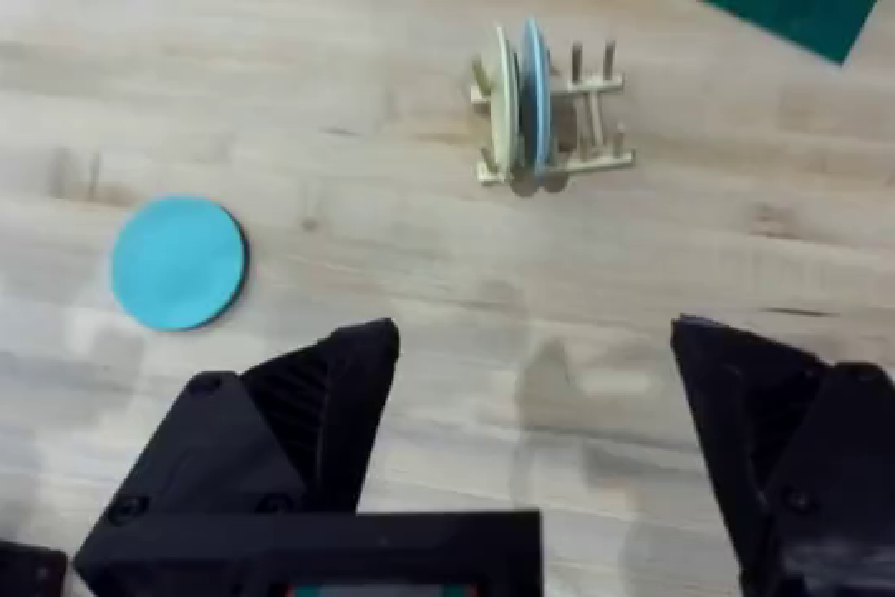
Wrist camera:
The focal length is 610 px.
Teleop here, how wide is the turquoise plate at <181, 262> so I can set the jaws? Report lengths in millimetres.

121

